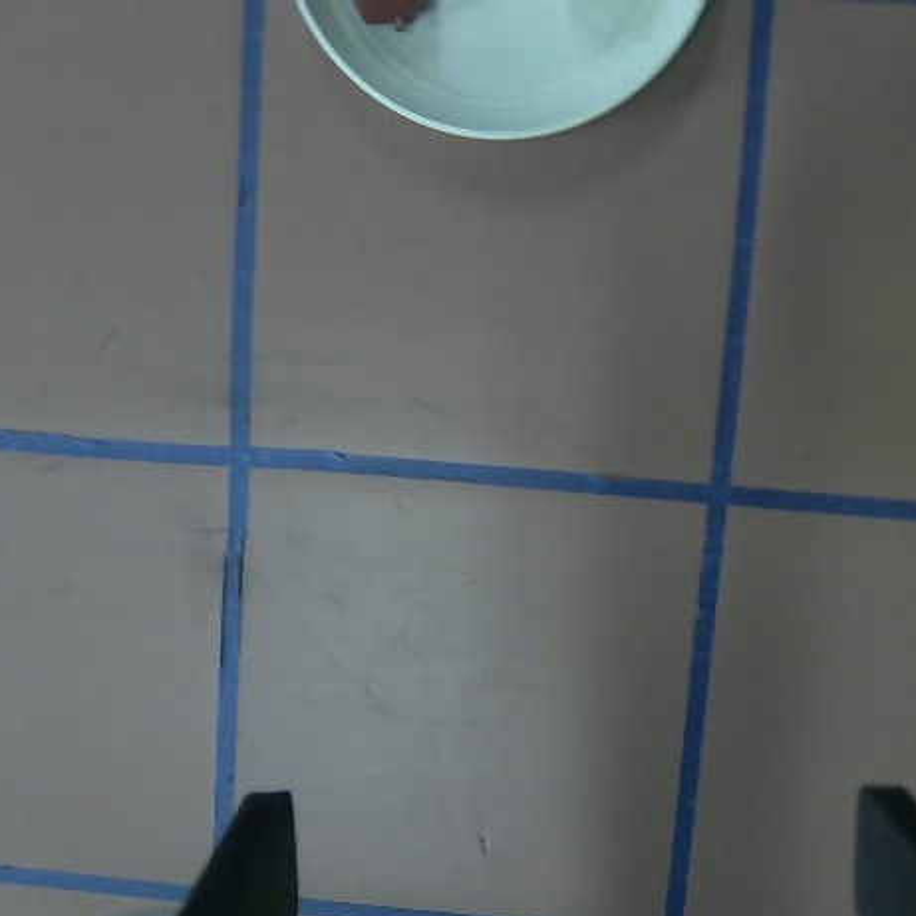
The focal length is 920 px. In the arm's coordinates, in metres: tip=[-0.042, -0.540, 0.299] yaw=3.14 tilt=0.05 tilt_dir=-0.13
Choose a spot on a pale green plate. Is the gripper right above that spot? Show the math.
Pale green plate: at (481, 68)
Spot straight below the gripper: (553, 534)
Error right in the picture ≈ -0.033 m
Error up in the picture ≈ 0.223 m
Picture right, in the arm's axes = (cos(yaw), sin(yaw)) = (cos(3.14), sin(3.14)) = (-1.000, 0.002)
Picture up, in the arm's axes = (-sin(yaw), cos(yaw)) = (-0.002, -1.000)
Move = error right × picture right + error up × picture up = -0.033 × (-1.000, 0.002) + 0.223 × (-0.002, -1.000) = (0.033, -0.223) m
Goal = tip + move = (-0.042, -0.540) + (0.033, -0.223) = (-0.009, -0.763) m
Length of the move = √(0.033² + (-0.223)²) = 0.225 m
Lined up (within 0.02 m)? 0.225 ≥ 0.02, so no
